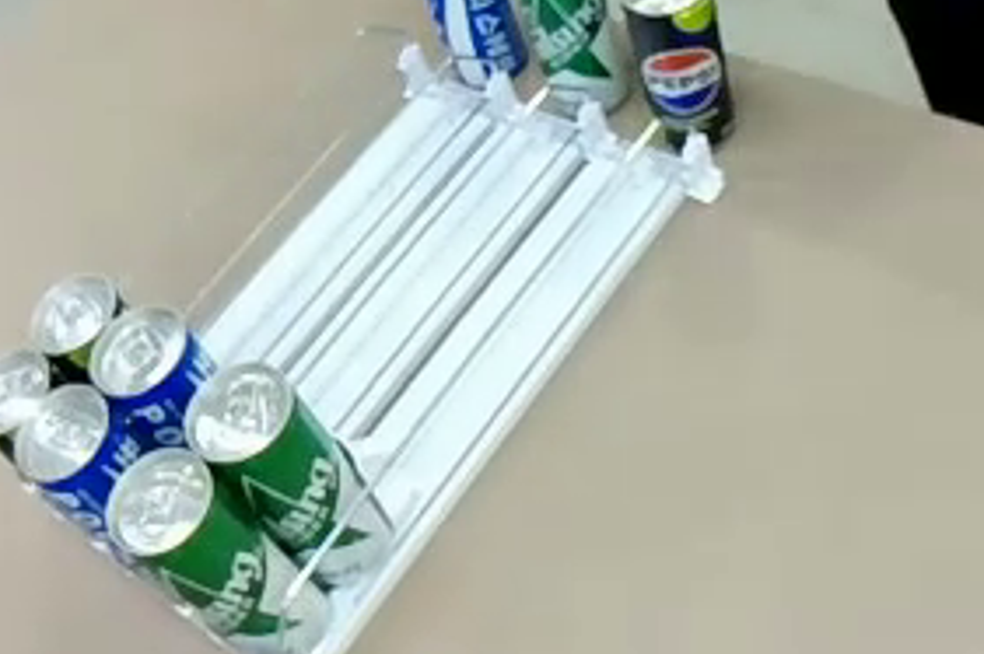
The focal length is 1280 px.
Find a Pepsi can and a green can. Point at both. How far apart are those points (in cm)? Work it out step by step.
Pepsi can: at (670, 1), depth ≈ 68.9 cm
Green can: at (250, 428), depth ≈ 53.1 cm
Difference in the image plane ≈ 28.8 cm
Depth difference = 68.9 - 53.1 = 15.8 cm
Straight-line distance = √(difference in the image plane² + depth difference²) = √(28.8² + 15.8²) = 32.8 cm
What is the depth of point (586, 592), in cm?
61.2
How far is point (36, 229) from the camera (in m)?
0.86
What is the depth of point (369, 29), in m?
0.91
